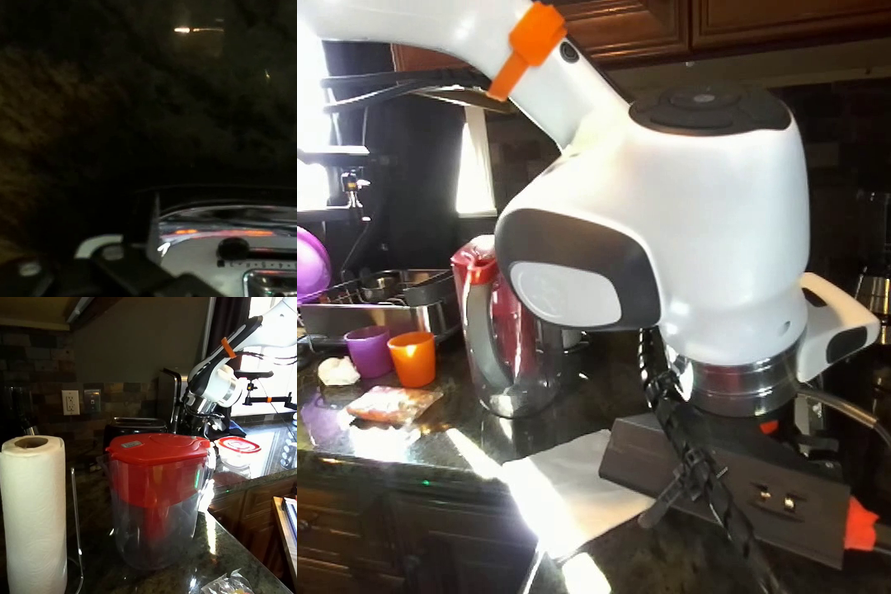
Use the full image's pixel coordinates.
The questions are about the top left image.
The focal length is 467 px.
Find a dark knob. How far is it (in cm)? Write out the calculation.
Pixel: (233, 249)
Opposite edges: (218, 248), (250, 248)
Size in pixels = 250 - 218 = 32 px
True size ≈ 1.4 cm
Distance = focal length · true size / size in pixels = 467 · 1.4 / 32 = 20.4 cm
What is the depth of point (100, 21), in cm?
18.9
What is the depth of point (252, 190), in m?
0.220
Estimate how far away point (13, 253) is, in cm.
29.9
